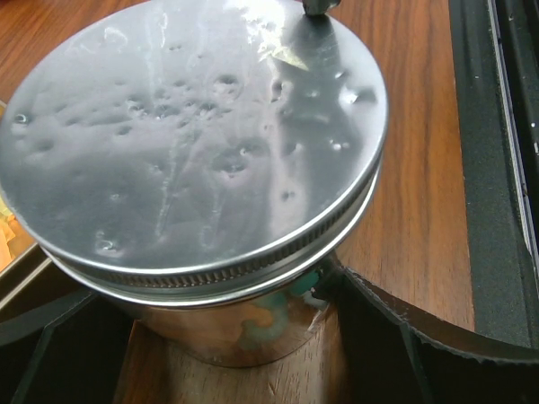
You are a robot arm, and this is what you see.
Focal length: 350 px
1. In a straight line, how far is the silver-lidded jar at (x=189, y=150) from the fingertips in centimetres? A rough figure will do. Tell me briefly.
Looks like 9 cm.
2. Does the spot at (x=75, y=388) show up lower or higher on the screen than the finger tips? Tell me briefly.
The spot at (x=75, y=388) is lower in the picture.
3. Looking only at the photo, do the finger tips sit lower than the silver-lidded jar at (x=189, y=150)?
Yes.
